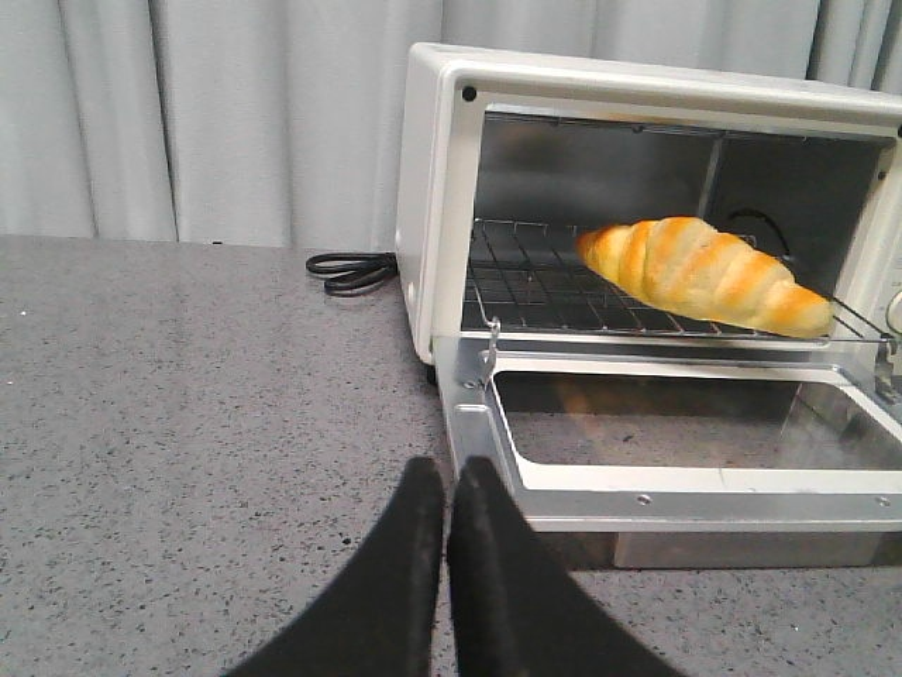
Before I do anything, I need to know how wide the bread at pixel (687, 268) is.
0.053 m, roughly.
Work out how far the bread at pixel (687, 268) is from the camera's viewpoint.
It's roughly 0.401 m from the lens.
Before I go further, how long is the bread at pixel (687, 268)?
Around 0.151 m long.
